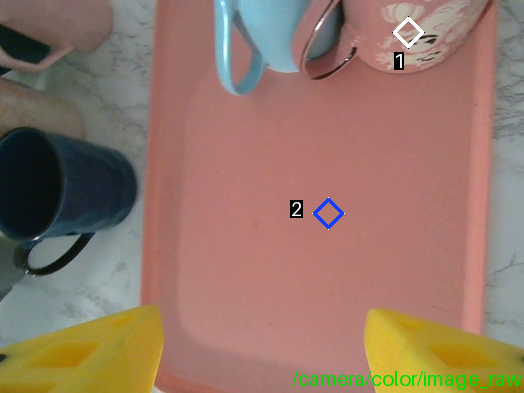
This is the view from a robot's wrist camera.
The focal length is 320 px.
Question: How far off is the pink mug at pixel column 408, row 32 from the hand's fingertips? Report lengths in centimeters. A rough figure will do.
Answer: Around 17 cm.

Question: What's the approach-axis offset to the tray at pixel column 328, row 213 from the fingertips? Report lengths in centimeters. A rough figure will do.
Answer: Around 15 cm.

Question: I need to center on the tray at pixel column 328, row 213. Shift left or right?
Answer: Right.

